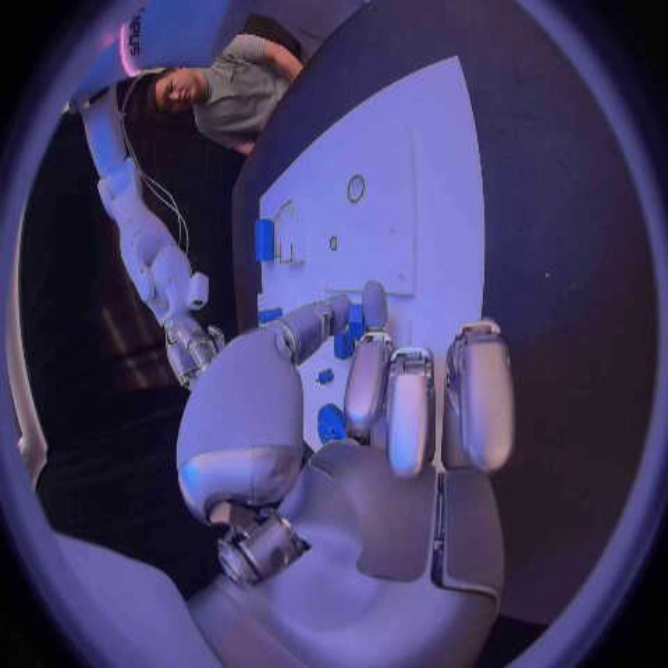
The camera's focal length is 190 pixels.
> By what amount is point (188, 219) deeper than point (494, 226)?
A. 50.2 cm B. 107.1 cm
A
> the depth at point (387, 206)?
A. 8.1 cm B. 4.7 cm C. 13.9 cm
C
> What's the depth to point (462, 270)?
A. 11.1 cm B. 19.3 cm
A
